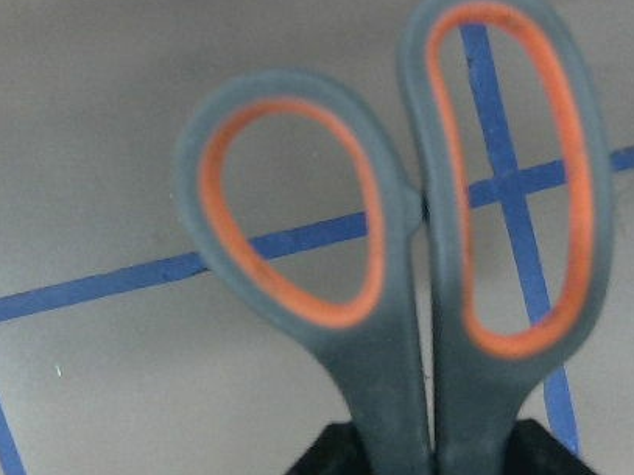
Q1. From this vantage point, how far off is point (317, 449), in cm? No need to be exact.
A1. The camera is 13 cm from point (317, 449).

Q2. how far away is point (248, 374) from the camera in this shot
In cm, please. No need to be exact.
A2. Roughly 30 cm from the viewpoint.

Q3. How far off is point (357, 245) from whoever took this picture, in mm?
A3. Roughly 293 mm.

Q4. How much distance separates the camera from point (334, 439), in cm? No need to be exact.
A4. Its depth is about 13 cm.

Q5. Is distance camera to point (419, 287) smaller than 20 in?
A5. yep

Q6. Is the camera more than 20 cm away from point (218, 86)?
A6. yep

